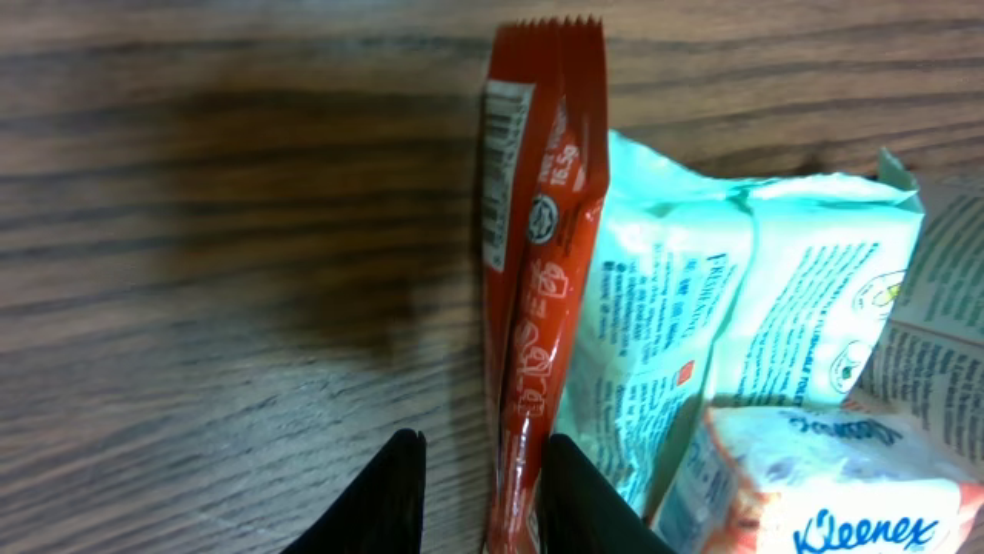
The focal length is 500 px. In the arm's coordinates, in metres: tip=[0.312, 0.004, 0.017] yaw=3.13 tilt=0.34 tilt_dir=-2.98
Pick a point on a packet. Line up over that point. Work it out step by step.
Packet: pixel (801, 482)
Where the gripper would land: (452, 387)
Error right in the picture ≈ 0.055 m
Error up in the picture ≈ -0.003 m
Picture right, in the arm's axes = (cos(yaw), sin(yaw)) = (cos(3.13), sin(3.13)) = (-1.000, 0.012)
Picture up, in the arm's axes = (-sin(yaw), cos(yaw)) = (-0.012, -1.000)
Move = error right × picture right + error up × picture up = 0.055 × (-1.000, 0.012) + (-0.003) × (-0.012, -1.000) = (-0.055, 0.004) m
Goal = tip + move = (0.312, 0.004) + (-0.055, 0.004) = (0.257, 0.008) m
Distance to move = √((-0.055)² + 0.004²) = 0.055 m
Lined up to begin with (within 0.02 m)? 0.055 ≥ 0.02, so no
